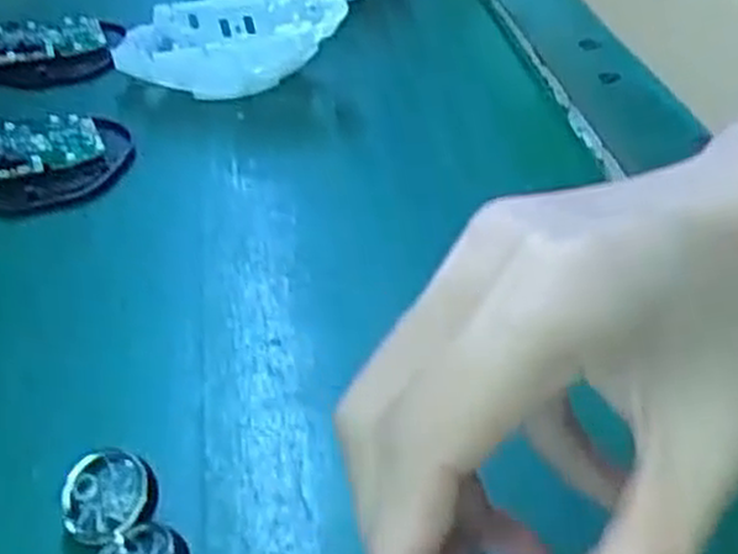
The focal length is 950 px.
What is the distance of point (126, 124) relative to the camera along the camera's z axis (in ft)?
1.419

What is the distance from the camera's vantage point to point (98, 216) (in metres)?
0.380

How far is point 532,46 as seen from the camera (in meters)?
0.521

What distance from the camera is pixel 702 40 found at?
0.711 metres

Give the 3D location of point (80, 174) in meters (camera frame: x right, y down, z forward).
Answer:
(-0.118, -0.042, 0.395)

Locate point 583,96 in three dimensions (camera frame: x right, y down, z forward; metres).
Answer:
(0.105, -0.088, 0.464)

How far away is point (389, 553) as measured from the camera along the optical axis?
0.559ft

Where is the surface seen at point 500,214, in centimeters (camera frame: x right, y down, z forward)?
(2.5, -1.2, 18.3)

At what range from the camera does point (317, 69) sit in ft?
1.548

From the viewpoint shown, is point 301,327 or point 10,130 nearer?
point 301,327

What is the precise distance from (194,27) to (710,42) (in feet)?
1.370

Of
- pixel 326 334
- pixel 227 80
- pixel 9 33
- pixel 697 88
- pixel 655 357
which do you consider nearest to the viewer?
pixel 655 357

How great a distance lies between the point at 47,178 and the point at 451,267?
254 mm

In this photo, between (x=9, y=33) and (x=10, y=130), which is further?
(x=9, y=33)

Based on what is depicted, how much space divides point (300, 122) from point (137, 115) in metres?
0.074

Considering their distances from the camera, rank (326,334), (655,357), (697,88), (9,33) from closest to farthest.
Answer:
1. (655,357)
2. (326,334)
3. (9,33)
4. (697,88)

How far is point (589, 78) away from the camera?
485 mm

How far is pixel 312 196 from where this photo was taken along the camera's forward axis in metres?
0.391

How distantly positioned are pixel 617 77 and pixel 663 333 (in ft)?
1.161

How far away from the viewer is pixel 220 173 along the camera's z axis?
15.81 inches

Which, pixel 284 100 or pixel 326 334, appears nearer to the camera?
pixel 326 334

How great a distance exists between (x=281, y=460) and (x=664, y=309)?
0.479 ft

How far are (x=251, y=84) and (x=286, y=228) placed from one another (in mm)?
108
